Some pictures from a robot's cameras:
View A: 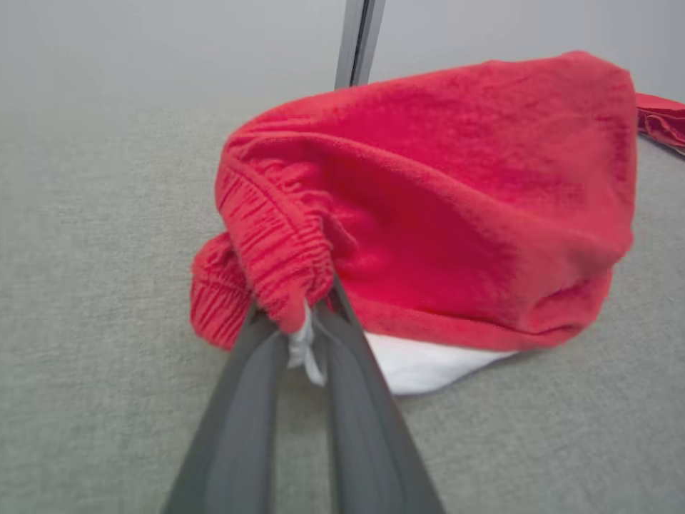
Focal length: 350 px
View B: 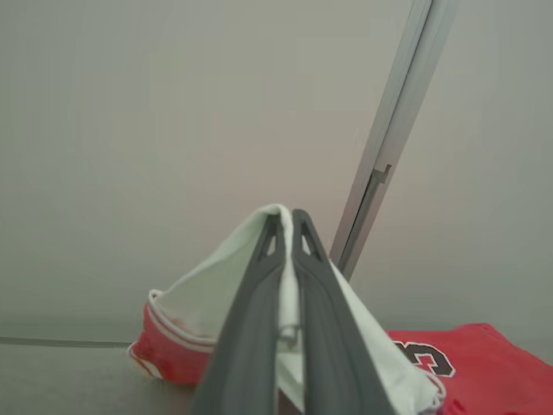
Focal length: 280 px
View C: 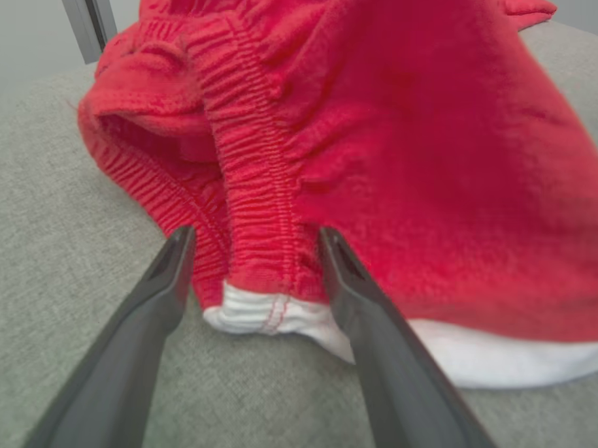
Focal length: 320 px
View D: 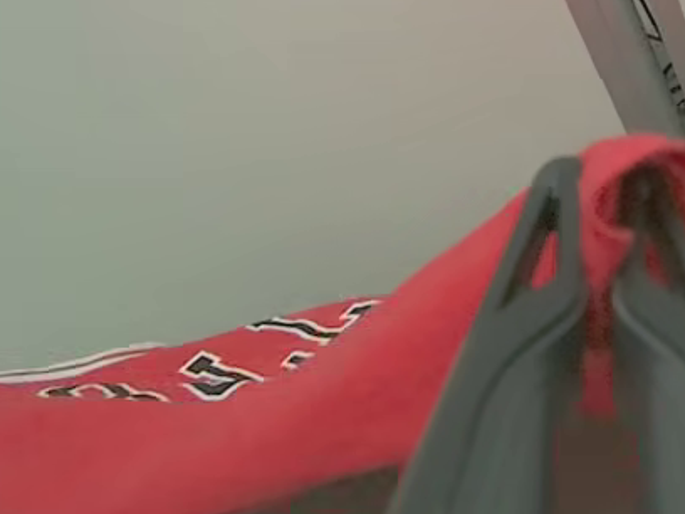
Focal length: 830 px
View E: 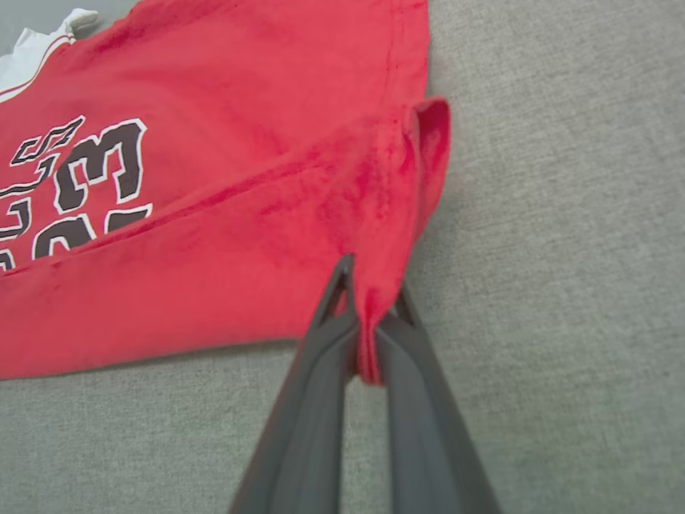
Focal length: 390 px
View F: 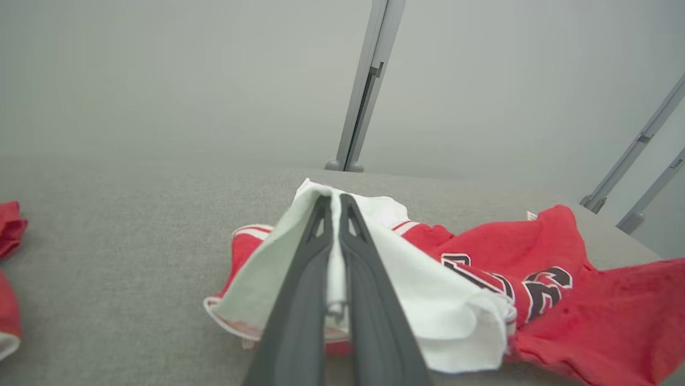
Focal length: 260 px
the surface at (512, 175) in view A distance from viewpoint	0.14 m
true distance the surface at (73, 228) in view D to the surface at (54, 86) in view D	0.14 m
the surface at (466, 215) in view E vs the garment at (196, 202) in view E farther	the garment at (196, 202) in view E
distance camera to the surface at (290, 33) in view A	0.54 m
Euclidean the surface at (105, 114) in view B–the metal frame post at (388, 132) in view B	0.40 m
